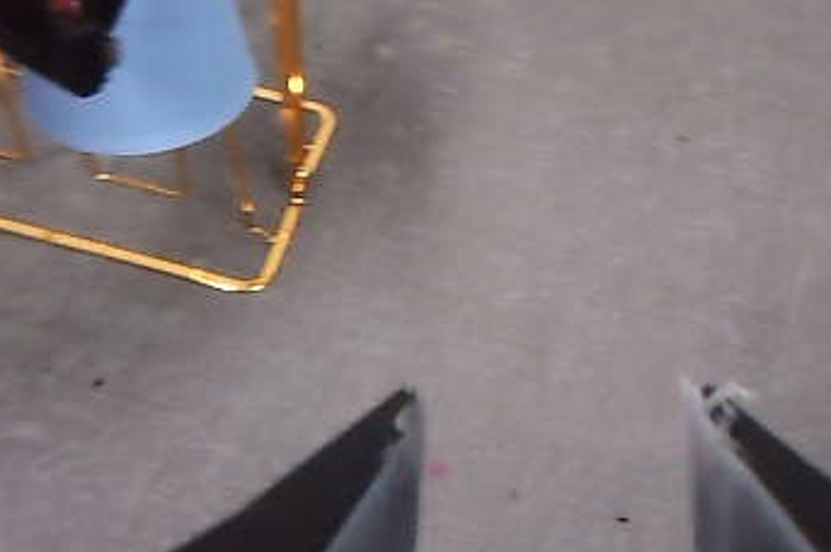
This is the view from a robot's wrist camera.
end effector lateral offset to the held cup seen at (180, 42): 14.0cm to the left.
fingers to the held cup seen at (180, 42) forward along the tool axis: 27.2cm.
